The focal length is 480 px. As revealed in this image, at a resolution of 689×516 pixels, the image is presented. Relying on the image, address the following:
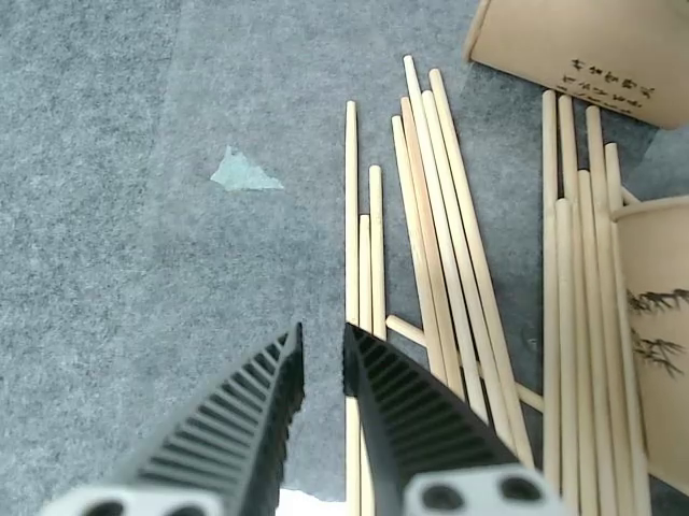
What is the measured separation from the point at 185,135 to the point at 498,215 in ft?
0.519

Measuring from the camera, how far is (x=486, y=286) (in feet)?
0.642

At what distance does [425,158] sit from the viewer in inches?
8.71

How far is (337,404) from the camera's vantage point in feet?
0.670

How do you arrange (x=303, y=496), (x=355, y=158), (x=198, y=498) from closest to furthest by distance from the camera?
(x=198, y=498), (x=303, y=496), (x=355, y=158)

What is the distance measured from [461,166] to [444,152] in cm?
1.1

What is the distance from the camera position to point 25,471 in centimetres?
22.1

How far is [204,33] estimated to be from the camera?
261 millimetres

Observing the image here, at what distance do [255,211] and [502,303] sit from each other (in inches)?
4.68

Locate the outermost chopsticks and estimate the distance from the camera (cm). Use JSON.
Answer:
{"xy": [352, 247], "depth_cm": 21.4}

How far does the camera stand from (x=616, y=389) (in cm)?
18.3

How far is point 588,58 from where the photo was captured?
183mm

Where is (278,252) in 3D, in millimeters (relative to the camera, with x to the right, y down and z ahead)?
(-30, -3, 224)

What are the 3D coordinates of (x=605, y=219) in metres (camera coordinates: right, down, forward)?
(0.109, -0.016, 0.202)

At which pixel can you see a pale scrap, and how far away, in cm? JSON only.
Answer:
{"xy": [245, 172], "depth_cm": 23.7}

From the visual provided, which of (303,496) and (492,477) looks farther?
(303,496)

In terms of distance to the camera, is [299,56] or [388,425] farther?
[299,56]

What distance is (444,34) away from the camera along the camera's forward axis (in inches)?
9.29

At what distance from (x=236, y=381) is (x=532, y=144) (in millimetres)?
172
